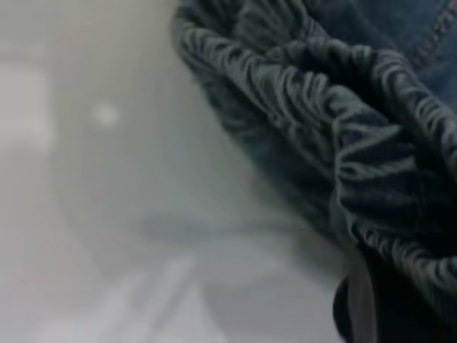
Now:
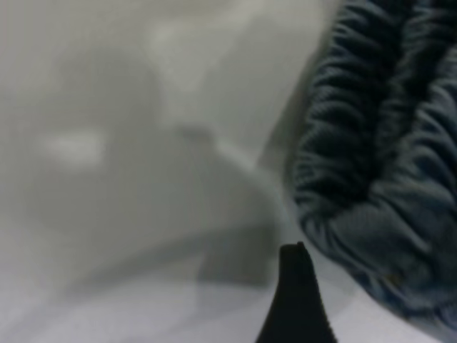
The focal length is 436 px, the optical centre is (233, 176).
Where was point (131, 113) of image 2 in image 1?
out of view
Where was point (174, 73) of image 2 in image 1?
out of view
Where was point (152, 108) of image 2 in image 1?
out of view
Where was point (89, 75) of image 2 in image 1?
out of view
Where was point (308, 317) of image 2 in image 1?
on the gripper
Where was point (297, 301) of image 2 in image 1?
on the gripper
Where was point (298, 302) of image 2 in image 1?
on the gripper
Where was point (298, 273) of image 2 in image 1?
on the gripper
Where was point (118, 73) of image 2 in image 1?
out of view
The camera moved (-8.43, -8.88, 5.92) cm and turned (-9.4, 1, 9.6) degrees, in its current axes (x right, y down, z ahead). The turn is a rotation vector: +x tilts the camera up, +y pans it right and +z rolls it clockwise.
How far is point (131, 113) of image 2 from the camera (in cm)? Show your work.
Match in image 1: out of view, so can't triangulate
Depth ≈ 11.3 cm
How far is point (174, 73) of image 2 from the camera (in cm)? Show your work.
Match in image 1: out of view, so can't triangulate
Depth ≈ 11.5 cm
